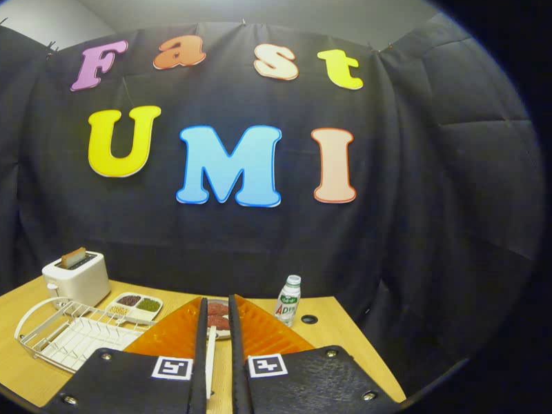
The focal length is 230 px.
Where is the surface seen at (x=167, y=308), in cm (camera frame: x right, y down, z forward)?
(-32.0, 37.0, 58.2)

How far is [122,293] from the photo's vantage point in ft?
1.89

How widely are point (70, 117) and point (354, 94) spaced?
117.1 cm

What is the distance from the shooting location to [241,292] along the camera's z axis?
771 millimetres

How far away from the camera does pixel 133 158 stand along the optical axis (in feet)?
2.12

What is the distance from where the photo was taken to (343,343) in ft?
1.63

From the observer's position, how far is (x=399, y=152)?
0.83 metres

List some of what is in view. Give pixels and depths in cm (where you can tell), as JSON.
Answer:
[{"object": "white toaster", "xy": [77, 279], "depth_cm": 39.2}, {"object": "white wire dish rack", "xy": [73, 334]}, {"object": "thin white spoon handle", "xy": [210, 366]}, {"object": "small bottle", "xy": [288, 299], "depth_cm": 54.0}, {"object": "plate", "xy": [218, 316]}]

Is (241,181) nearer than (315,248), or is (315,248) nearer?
(241,181)

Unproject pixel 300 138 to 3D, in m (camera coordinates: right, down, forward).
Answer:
(0.095, -0.270, 0.756)

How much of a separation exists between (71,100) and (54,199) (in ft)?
1.65

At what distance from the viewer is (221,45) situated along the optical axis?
0.67m

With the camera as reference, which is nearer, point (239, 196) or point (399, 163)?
point (239, 196)

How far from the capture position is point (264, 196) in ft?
2.46

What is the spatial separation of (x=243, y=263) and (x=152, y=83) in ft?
2.77

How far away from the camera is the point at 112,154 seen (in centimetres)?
62.6

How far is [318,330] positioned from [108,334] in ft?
1.90
